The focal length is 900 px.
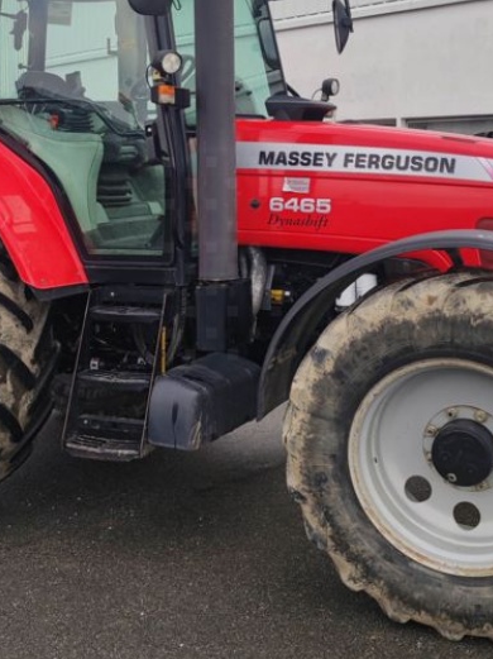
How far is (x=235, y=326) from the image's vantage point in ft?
11.1

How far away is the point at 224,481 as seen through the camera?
4070 millimetres

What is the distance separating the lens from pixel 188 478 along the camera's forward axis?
4096 millimetres

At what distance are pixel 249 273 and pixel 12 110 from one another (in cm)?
116

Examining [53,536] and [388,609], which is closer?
[388,609]

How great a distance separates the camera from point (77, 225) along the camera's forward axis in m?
3.41

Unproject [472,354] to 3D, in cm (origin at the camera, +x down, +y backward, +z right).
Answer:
(7, -267, 65)

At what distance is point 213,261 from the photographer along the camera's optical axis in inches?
126

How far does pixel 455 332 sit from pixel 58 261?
1460 mm

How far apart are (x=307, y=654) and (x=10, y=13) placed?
2.55 meters

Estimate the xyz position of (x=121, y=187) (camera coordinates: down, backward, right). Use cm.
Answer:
(-54, -341, -48)

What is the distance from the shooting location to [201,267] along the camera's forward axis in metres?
3.23

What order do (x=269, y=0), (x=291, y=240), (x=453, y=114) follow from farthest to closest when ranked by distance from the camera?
(x=453, y=114) > (x=269, y=0) > (x=291, y=240)

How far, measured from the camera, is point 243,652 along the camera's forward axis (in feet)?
8.86

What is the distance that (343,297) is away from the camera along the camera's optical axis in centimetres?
371

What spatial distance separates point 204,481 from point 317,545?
49.6 inches

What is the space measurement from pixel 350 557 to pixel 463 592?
12.9 inches

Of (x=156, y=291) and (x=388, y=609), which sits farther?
(x=156, y=291)

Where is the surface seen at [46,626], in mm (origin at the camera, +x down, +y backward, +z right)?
(879, -2816, -603)

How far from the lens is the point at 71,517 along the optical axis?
3651 millimetres

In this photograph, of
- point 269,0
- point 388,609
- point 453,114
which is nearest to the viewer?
point 388,609

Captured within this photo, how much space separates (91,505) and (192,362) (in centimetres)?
86

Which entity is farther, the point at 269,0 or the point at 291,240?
the point at 269,0
